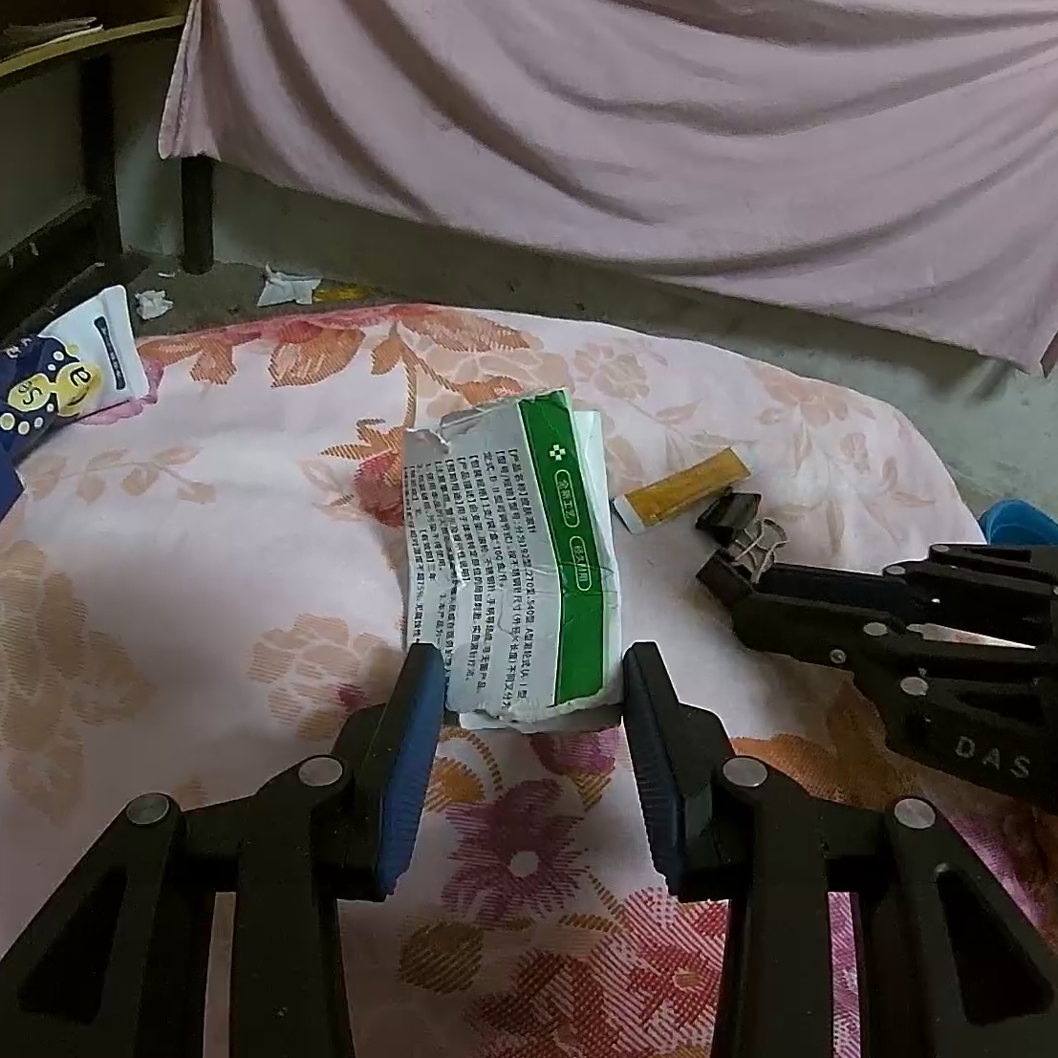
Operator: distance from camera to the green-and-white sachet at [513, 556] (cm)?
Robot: The depth of the green-and-white sachet at [513, 556] is 13.0 centimeters.
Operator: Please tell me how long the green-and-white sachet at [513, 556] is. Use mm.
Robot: A ruler laid along the green-and-white sachet at [513, 556] would read about 71 millimeters.
